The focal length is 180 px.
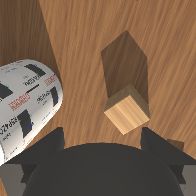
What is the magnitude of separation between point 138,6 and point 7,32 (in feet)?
0.458

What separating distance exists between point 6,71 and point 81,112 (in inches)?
3.73

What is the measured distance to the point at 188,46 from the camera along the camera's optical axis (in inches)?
6.50

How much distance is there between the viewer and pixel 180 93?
0.184 meters

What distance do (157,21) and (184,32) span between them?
2.6 centimetres

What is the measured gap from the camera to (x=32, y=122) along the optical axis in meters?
0.146

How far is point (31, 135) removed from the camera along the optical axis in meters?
0.151

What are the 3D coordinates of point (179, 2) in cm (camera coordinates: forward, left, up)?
(15.3, -7.0, 8.2)

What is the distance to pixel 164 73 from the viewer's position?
0.179m

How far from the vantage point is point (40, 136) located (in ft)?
0.797

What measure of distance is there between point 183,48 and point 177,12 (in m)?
0.032

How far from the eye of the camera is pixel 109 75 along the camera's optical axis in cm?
19.1

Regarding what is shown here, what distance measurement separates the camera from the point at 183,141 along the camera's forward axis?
0.669ft

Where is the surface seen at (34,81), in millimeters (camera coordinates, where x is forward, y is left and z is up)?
(163, 58, 15)

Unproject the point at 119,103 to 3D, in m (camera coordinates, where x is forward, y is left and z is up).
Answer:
(0.166, -0.020, -0.006)

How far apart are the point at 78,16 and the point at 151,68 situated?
88 mm

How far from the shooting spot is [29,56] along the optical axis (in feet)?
0.657
